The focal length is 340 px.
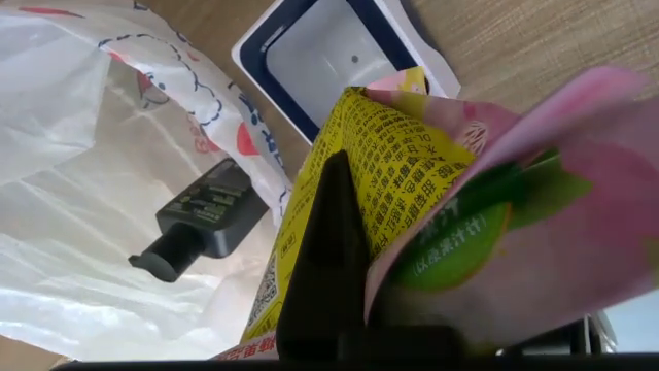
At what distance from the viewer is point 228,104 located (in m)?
0.222

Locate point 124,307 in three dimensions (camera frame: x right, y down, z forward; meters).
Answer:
(-0.157, 0.095, 0.257)

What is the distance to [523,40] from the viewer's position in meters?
0.203

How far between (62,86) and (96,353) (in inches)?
8.12

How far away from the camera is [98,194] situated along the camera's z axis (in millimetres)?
331

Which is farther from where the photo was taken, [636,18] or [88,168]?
[88,168]

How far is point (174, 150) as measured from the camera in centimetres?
36.5

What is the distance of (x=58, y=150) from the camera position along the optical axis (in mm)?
293

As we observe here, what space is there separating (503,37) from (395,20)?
7.5 cm

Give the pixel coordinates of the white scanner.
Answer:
[341,52]

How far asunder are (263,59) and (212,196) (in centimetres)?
13.2

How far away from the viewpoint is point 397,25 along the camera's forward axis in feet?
0.592

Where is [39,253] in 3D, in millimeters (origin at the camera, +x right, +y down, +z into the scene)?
(-228, 54, 265)

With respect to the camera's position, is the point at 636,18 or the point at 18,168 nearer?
the point at 636,18

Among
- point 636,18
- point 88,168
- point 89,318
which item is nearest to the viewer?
point 636,18

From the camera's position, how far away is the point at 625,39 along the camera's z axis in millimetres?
187

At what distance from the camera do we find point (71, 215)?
30.8 centimetres

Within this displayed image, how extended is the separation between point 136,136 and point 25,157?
0.099m
